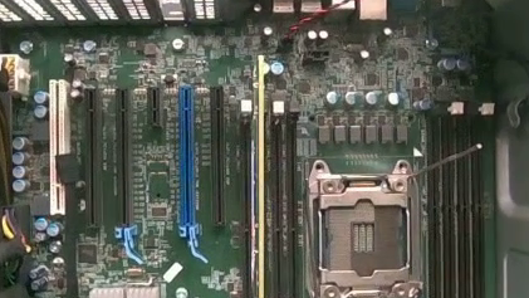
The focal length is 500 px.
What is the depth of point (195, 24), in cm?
32.9
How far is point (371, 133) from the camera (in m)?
0.325
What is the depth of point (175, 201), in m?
0.327
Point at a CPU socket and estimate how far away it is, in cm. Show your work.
Pixel: (363, 226)
Opposite edges: (307, 237), (419, 235)
Apparent size = √((419 − 307)² + (237 − 235)²) = 112 px
Physical size ≈ 7.5 cm
Distance = focal length × physical size ÷ apparent size = 500 × 7.5 ÷ 112 = 33.5 cm
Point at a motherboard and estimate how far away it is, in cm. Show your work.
Pixel: (307, 167)
Opposite edges: (31, 215), (492, 183)
Apparent size = √((492 − 31)² + (215 − 183)²) = 462 px
Physical size ≈ 30.8 cm
Distance = focal length × physical size ÷ apparent size = 500 × 30.8 ÷ 462 = 33.3 cm
